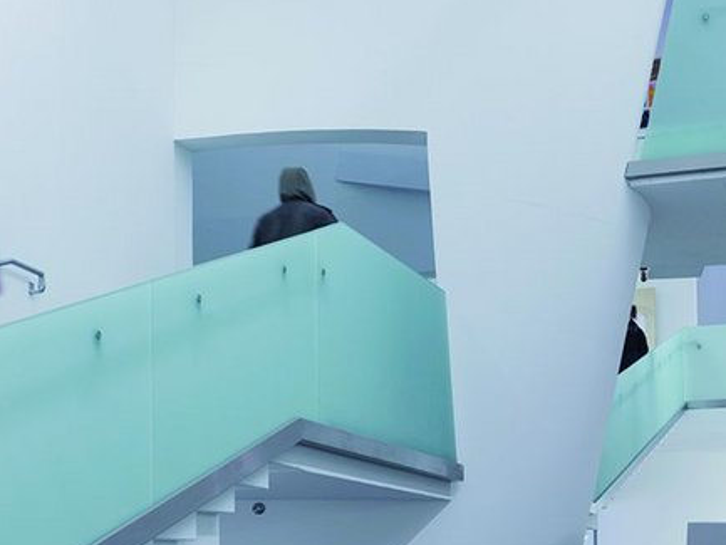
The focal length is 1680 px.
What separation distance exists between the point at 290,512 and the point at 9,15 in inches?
150

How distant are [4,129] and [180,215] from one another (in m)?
2.58

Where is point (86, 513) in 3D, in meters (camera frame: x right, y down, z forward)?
(-1.05, 0.91, 6.35)

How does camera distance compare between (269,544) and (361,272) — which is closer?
(361,272)

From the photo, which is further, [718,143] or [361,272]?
[718,143]

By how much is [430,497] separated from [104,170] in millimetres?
3042

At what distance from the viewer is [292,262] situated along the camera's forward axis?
26.9 feet

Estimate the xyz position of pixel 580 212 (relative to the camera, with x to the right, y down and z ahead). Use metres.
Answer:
(1.49, -0.41, 11.47)

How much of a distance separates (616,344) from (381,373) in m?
3.02

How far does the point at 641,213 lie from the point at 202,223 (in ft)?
25.3

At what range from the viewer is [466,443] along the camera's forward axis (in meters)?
11.4

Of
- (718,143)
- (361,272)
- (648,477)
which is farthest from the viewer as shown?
(648,477)

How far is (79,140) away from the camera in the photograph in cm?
1078

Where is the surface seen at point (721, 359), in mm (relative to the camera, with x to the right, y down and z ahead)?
(3891, 945, 18208)

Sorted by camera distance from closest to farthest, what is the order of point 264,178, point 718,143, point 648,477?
point 718,143 → point 264,178 → point 648,477

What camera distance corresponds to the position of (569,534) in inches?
467

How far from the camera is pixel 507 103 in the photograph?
1163 cm

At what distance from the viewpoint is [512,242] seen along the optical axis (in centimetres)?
1159

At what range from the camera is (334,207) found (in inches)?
747

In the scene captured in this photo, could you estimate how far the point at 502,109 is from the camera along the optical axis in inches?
458

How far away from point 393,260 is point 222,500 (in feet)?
8.59

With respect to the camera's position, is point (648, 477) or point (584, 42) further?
point (648, 477)

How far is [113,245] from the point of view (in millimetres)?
11215
